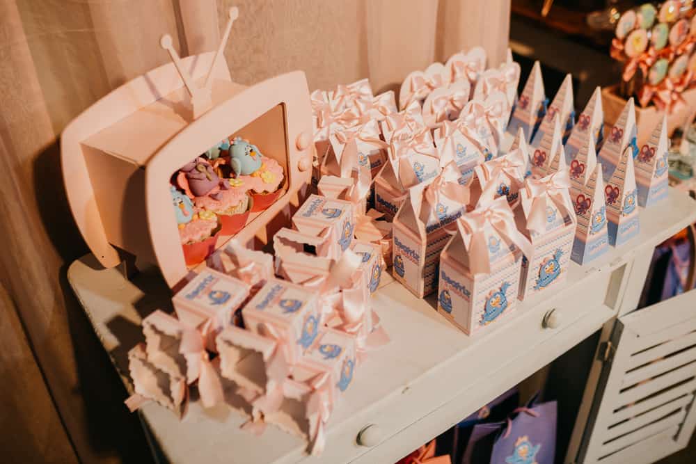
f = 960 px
Query: The cone shaped favor box at 588,206 to the pink bow on box at 479,233, how far?
Result: 0.17 m or so.
Query: What depth would a depth sensor at the camera report for the pink bow on box at 479,233?
Result: The pink bow on box at 479,233 sits about 0.91 m away.
Query: Estimate the distance that separates the milk carton shaped favor box at 481,268 and the pink cardboard television prop at 170,140.
Result: Looks like 0.32 m.
